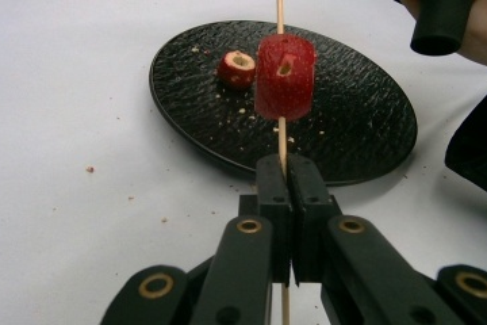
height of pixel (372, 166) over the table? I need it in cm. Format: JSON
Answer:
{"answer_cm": 2.0}
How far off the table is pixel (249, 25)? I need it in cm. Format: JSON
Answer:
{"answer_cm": 2.1}
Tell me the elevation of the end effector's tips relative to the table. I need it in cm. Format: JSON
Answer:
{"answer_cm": 5.9}
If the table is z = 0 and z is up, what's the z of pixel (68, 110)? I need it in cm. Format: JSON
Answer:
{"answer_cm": 0.0}
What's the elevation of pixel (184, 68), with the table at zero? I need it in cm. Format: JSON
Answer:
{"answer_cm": 1.6}
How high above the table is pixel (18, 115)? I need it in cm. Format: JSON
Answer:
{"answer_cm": 0.0}
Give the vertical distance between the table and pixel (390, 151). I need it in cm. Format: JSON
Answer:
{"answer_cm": 1.9}
